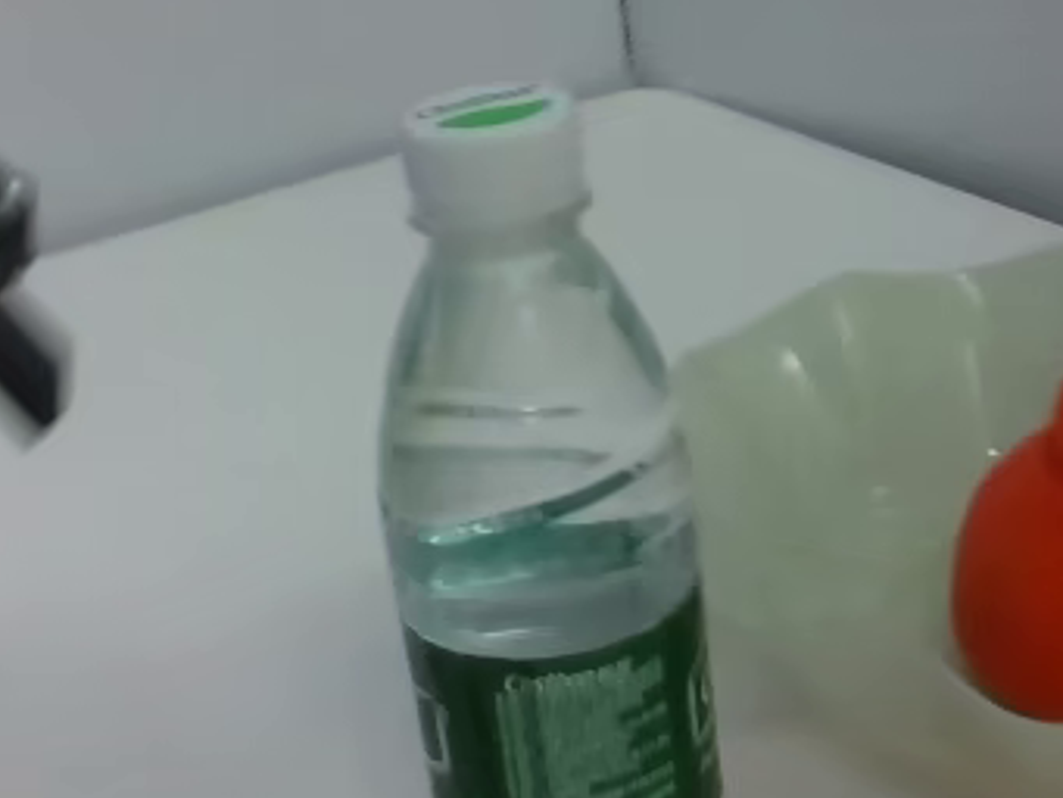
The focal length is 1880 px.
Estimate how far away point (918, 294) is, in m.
0.54
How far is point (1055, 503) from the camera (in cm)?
41.8
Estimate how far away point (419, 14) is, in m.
0.87
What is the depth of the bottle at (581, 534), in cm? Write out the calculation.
True span ≈ 5.6 cm
Opposite edges: (391, 558), (694, 521)
Apparent span = √((694 - 391)² + (558 - 521)²) = 305 px
Depth = focal length × true span / apparent span = 1880 × 5.6 / 305 = 34.5 cm
